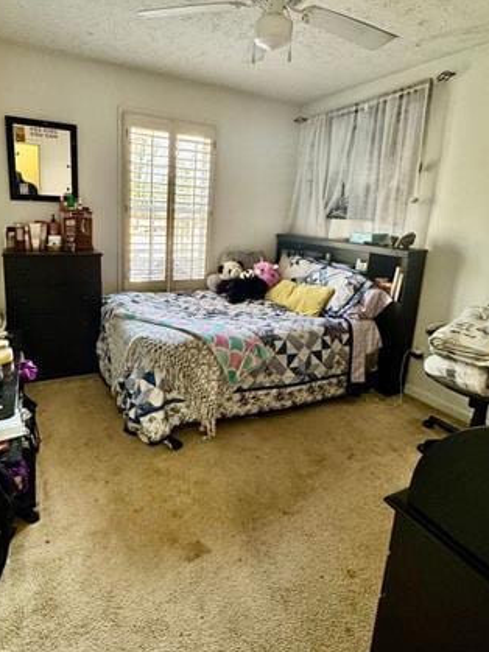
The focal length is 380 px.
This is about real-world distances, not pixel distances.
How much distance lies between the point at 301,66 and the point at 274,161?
3.72 ft

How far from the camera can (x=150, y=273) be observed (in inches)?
141

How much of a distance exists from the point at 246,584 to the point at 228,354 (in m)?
1.20

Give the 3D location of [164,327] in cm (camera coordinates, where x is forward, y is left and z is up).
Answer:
(248, 54, 0)

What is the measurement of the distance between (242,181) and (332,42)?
62.0 inches

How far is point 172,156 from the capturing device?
3374mm

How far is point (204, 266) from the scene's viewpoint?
154 inches

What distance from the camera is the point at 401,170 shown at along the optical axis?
122 inches

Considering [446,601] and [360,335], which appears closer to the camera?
[446,601]

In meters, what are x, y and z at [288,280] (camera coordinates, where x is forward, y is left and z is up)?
(3.64, -0.40, 0.45)

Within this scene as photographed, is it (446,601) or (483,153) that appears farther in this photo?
(483,153)

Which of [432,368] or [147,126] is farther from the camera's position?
[147,126]

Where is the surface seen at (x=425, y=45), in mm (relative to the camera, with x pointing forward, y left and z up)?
(2585, -1251, 1963)

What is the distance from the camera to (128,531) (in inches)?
68.1

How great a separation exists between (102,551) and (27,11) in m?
3.04

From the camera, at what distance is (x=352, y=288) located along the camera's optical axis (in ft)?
10.2

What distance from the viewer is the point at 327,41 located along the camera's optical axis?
247 cm

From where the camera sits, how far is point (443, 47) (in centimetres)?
261

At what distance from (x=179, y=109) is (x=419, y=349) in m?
2.98

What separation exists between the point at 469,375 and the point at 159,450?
1815 mm

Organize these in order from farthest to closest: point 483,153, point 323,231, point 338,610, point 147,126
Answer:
1. point 323,231
2. point 147,126
3. point 483,153
4. point 338,610

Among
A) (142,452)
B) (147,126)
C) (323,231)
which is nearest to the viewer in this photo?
(142,452)

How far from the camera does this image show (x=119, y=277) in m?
3.46
